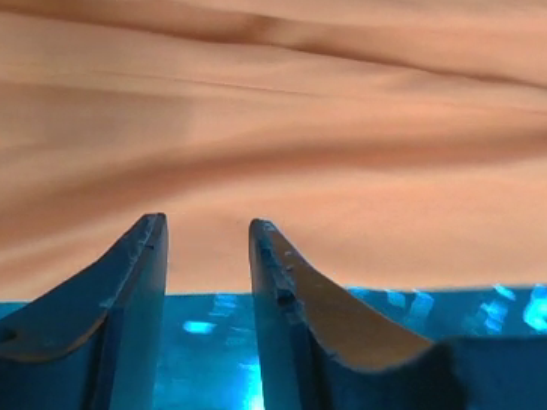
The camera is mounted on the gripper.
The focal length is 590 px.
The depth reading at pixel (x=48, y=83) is 0.166 m.
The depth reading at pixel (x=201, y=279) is 0.217 m.
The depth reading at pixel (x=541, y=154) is 0.264 m.
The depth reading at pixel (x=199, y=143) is 0.194 m.
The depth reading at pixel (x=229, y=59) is 0.186 m.
